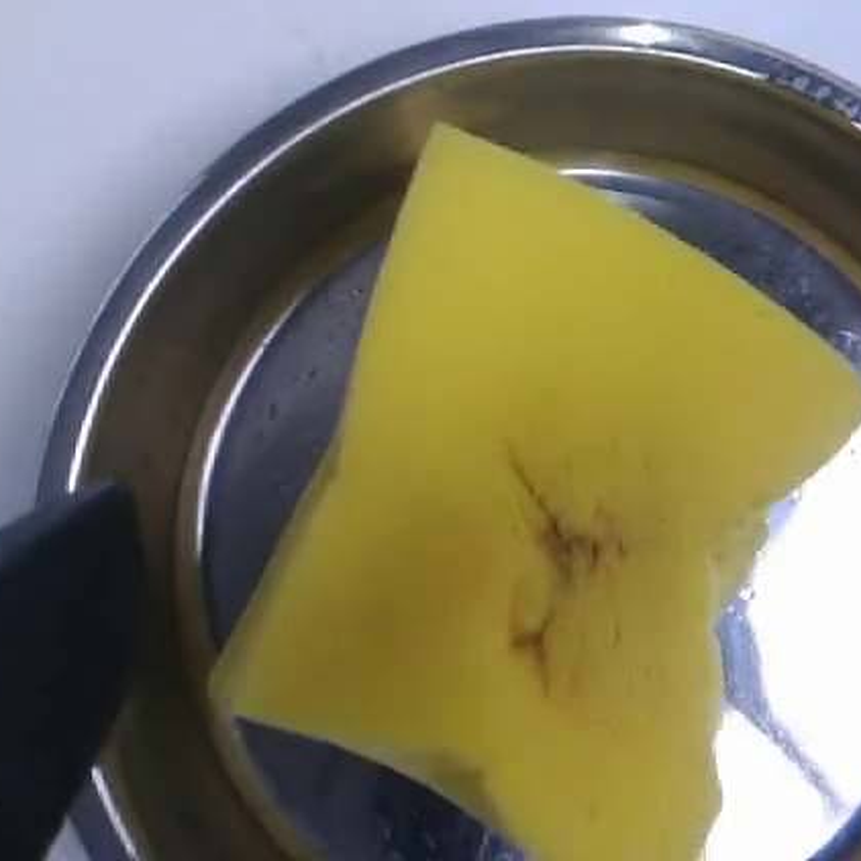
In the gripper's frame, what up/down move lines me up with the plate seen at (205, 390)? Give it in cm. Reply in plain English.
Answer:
For the arm to point straight at the plate seen at (205, 390), its up/down shift in the gripper's own frame is 2.1 centimetres down.
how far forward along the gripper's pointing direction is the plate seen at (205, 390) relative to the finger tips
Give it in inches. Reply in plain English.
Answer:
The approach-axis offset between the TCP and the plate seen at (205, 390) is 4.5 inches.
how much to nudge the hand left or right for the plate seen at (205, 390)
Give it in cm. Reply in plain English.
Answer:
With respect to the gripper tips, the lateral displacement of the plate seen at (205, 390) is 7.4 centimetres to the left.
